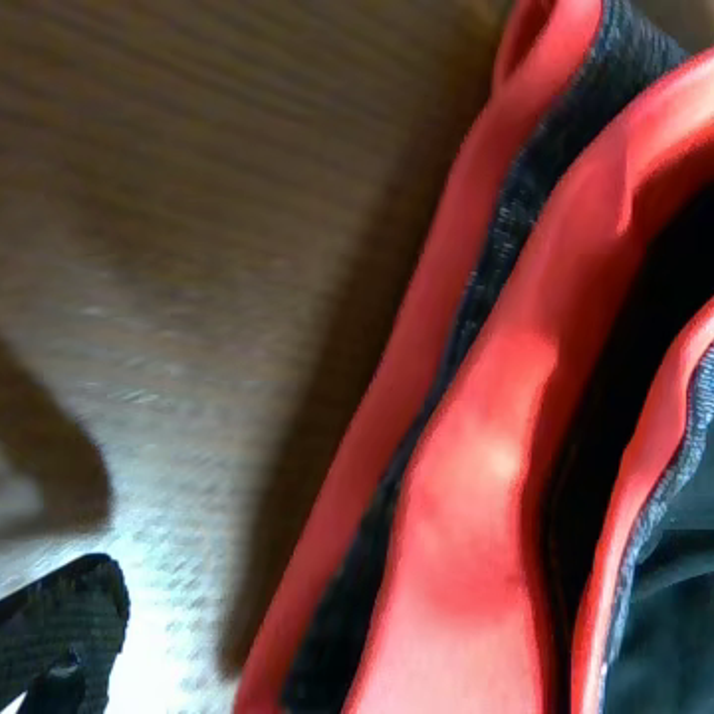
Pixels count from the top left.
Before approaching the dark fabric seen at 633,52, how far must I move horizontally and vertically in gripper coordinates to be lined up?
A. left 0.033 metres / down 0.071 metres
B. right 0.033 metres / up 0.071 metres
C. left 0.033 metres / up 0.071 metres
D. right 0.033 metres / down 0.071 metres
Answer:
B.
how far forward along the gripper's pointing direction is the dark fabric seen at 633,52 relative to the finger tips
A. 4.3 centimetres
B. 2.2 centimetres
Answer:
A.
